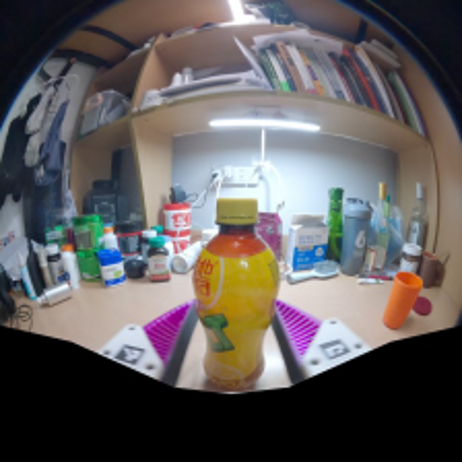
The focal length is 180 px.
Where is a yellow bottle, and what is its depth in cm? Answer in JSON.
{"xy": [236, 277], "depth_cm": 10.8}
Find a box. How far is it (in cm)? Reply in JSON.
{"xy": [308, 236], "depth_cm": 47.9}
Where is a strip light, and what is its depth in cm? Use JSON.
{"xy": [219, 122], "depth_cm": 43.8}
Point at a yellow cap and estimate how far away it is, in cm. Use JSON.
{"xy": [234, 211], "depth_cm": 11.3}
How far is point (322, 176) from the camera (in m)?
0.672
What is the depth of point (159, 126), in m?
0.493
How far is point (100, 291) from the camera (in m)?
0.326
